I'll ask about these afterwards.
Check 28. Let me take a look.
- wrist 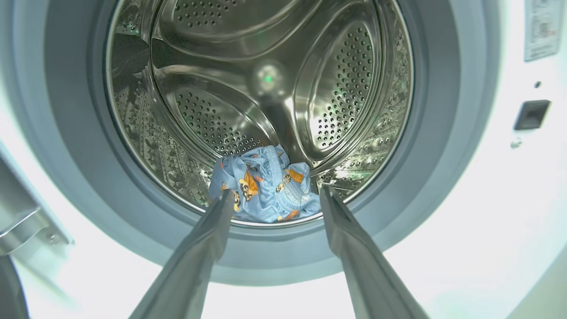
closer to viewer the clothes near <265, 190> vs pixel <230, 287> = Pixel <230, 287>
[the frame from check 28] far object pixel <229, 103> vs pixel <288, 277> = Pixel <229, 103>
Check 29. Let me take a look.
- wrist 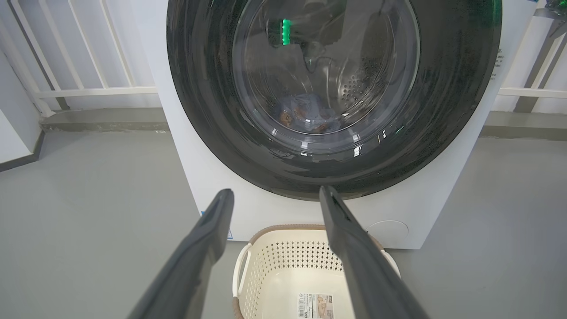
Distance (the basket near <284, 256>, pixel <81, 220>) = 0.671 metres
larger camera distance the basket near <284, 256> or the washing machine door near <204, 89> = The basket
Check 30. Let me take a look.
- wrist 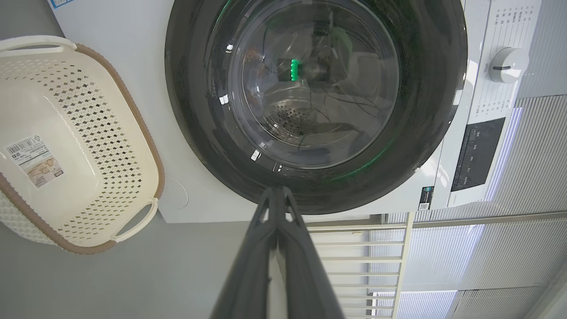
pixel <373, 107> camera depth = 0.381 metres
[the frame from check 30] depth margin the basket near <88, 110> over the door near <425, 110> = 0.057 metres
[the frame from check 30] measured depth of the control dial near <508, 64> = 0.298 metres
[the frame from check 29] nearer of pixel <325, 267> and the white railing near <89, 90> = Pixel <325, 267>
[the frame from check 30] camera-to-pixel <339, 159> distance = 0.405 metres
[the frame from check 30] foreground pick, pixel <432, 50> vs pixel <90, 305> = Pixel <432, 50>
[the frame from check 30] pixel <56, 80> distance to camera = 0.334 metres
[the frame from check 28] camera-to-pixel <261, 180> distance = 0.302 metres
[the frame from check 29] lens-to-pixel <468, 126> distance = 0.356 metres
